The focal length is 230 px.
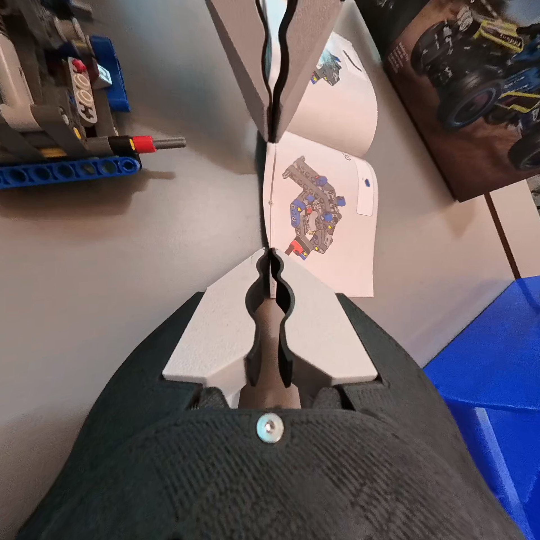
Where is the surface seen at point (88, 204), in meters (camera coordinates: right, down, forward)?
(-0.094, -0.034, 0.117)

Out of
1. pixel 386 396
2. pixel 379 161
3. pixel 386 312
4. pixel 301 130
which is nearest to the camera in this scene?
pixel 386 396

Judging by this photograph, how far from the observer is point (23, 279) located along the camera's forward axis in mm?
102

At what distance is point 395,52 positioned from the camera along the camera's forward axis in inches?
9.51

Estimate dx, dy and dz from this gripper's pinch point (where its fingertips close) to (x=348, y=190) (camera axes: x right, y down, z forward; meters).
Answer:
(0.064, -0.050, 0.032)

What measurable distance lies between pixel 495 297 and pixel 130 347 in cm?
39.4

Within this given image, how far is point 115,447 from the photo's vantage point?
50 mm

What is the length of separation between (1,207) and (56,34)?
3.00 inches

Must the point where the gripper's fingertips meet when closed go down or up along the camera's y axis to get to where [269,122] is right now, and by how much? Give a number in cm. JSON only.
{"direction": "up", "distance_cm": 7.3}

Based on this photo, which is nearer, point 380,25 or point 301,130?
point 301,130

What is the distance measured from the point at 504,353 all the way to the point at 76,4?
36.1 cm

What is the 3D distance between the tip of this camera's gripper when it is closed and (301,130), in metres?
0.10

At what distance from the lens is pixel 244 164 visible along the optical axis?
161 mm

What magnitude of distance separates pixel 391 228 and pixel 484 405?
14.8 centimetres

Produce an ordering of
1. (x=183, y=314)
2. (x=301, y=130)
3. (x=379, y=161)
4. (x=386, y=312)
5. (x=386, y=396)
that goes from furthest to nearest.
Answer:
1. (x=379, y=161)
2. (x=386, y=312)
3. (x=301, y=130)
4. (x=183, y=314)
5. (x=386, y=396)

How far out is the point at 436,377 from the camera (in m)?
0.18

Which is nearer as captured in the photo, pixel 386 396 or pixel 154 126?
pixel 386 396

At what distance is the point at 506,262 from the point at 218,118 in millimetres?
406

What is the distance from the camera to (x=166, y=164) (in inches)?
5.43

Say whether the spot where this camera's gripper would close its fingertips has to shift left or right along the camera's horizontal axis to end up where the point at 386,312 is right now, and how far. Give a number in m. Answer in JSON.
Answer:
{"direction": "right", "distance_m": 0.101}

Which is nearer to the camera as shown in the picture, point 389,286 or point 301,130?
point 301,130

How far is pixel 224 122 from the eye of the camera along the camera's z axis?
0.16 m

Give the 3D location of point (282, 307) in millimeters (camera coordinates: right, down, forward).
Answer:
(6, 18, 110)

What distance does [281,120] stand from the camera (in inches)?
5.16

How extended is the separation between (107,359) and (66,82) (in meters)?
0.13

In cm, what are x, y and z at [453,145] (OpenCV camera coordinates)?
(20.2, -13.7, 24.9)

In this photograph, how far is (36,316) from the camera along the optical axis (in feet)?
0.33
